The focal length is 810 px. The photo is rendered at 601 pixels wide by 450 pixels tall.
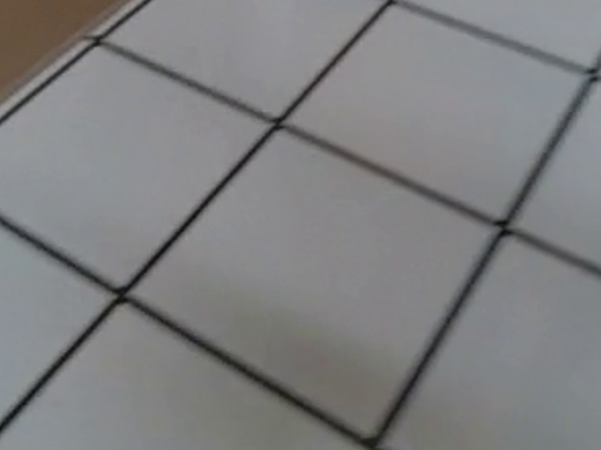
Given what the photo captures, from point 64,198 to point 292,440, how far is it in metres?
0.131

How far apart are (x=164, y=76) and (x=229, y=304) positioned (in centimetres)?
12.3

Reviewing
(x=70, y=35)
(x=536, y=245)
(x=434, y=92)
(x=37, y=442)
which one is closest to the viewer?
(x=37, y=442)

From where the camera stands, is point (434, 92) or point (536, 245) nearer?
point (536, 245)

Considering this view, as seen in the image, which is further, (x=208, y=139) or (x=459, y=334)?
(x=208, y=139)

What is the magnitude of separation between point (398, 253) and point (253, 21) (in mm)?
146

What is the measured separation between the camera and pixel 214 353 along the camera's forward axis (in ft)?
0.882

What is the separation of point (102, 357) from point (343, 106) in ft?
0.480

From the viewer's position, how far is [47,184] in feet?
1.027

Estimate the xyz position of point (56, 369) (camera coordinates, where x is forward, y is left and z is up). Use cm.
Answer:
(26.4, 8.0, -4.7)

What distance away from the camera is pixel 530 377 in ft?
0.872

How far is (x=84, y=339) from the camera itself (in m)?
0.271

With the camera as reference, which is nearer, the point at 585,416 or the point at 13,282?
the point at 585,416

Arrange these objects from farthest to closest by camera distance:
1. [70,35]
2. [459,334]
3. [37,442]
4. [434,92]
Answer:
[70,35] > [434,92] > [459,334] > [37,442]

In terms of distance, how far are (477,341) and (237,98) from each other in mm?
145

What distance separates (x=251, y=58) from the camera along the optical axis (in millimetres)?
361

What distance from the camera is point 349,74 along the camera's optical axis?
35.5 centimetres

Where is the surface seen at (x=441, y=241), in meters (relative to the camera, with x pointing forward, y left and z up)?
(0.299, -0.051, -0.006)

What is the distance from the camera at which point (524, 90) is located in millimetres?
350

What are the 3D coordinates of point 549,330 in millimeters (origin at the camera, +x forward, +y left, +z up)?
(277, -83, -35)

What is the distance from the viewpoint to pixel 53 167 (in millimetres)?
318

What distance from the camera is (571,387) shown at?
0.264 metres

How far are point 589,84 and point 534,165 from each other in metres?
0.059
